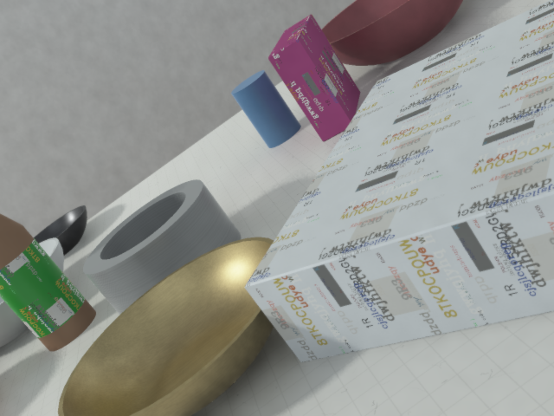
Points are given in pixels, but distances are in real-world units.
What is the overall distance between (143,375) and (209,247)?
11.2 centimetres

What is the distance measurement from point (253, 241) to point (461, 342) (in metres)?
0.160

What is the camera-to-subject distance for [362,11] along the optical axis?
780mm

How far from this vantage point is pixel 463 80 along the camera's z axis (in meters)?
0.389

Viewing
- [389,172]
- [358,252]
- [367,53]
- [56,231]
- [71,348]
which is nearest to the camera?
[358,252]

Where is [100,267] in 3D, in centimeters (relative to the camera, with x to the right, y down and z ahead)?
(-12.1, 4.1, 50.7)

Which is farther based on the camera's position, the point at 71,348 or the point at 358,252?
the point at 71,348

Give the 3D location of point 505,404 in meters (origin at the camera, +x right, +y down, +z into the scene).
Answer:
(0.077, 0.066, 0.251)

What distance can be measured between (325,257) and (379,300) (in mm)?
28

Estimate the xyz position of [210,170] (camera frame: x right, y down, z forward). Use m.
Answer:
(-0.068, -0.039, 0.767)

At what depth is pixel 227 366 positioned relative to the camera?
332 millimetres

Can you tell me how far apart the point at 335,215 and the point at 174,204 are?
250mm

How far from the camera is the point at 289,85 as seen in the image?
598mm

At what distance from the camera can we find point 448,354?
290 mm

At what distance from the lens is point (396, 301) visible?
30.2cm

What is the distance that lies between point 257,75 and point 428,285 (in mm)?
427

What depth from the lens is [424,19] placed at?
640 millimetres

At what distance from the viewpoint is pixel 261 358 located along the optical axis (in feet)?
1.230

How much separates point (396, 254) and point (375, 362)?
5.5cm

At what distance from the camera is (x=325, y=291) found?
315 mm

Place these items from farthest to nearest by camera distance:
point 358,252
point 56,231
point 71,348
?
point 56,231 → point 71,348 → point 358,252

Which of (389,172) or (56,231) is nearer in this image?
(389,172)

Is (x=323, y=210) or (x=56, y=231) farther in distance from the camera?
(x=56, y=231)
